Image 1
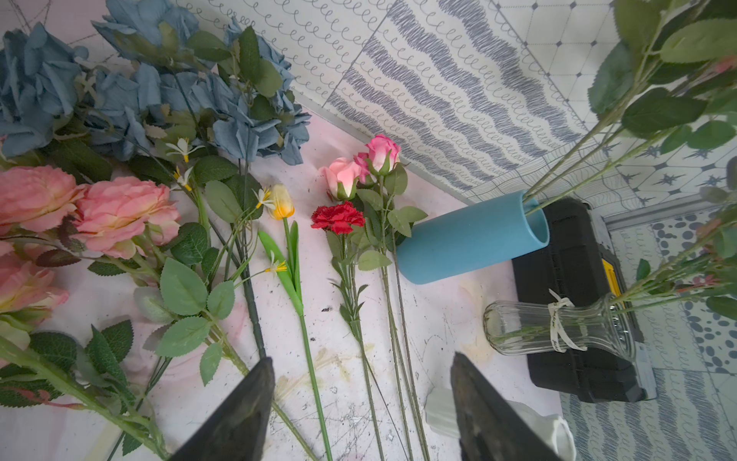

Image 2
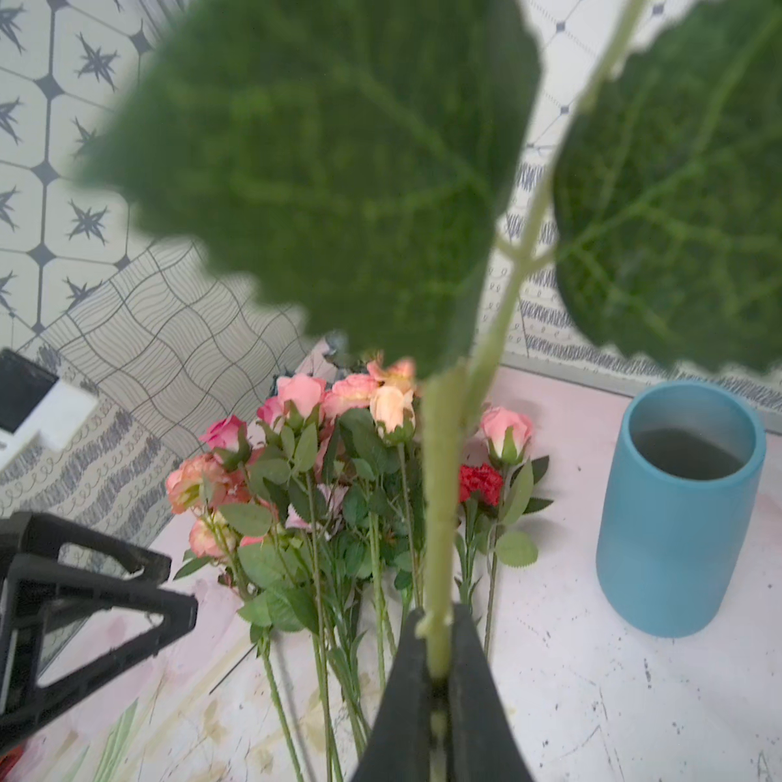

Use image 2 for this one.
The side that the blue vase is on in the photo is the right.
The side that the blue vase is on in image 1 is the right.
